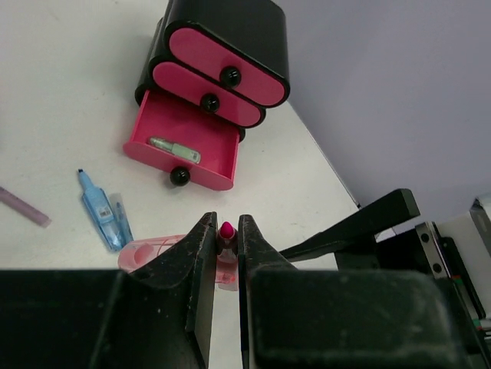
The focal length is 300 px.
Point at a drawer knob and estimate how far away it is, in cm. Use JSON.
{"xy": [231, 77], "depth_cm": 40.4}
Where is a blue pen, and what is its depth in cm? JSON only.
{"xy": [94, 199], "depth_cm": 37.9}
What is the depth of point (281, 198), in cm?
59.9
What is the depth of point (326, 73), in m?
0.736
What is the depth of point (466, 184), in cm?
63.5
